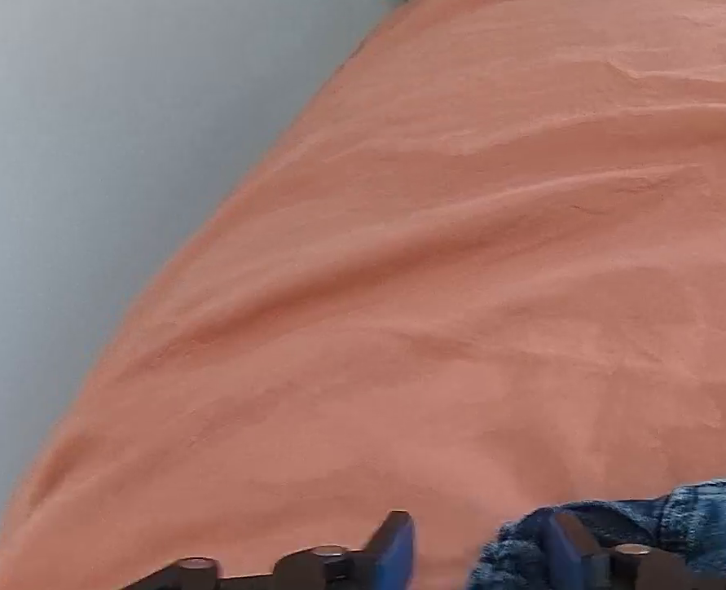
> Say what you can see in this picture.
A wrinkled orange sheet fills most of the view, with a piece of blue denim and the dark fingers of a gripper along the bottom edge.
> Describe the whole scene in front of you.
You are looking down at a creased orange sheet that covers most of the view, with a plain grey area to its left. A crumpled piece of blue denim lies at the lower right. The dark tips of your gripper reach in from the bottom edge.
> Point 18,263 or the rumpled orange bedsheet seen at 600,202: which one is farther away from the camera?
point 18,263
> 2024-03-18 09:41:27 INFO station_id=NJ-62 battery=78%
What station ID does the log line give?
NJ-62
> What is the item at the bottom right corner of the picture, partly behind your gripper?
It is a bunched-up piece of blue denim, probably a garment.
